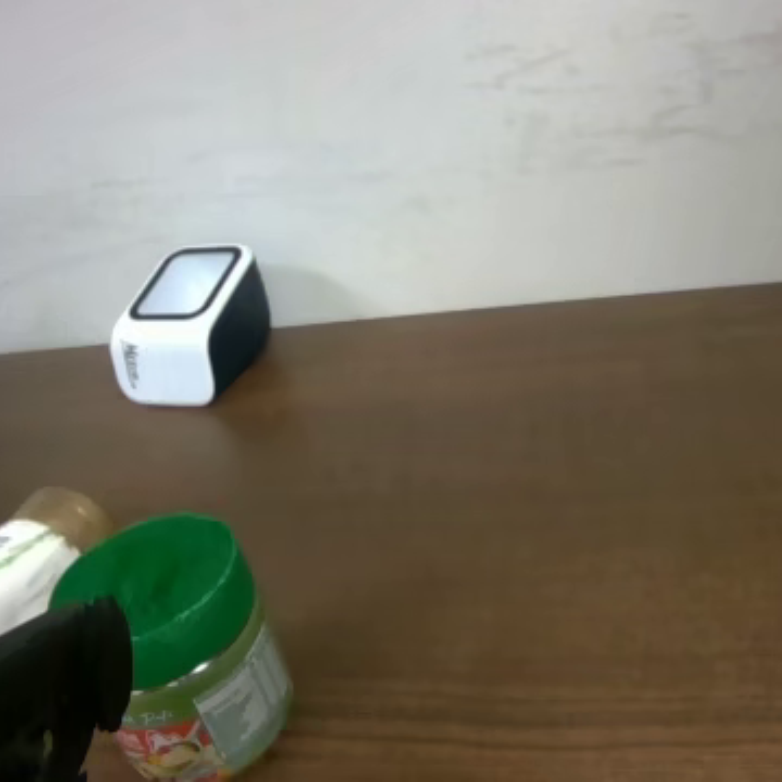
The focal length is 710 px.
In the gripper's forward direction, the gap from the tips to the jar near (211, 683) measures 106 mm.
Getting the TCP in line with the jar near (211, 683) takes 84 mm to the left and 122 mm down.
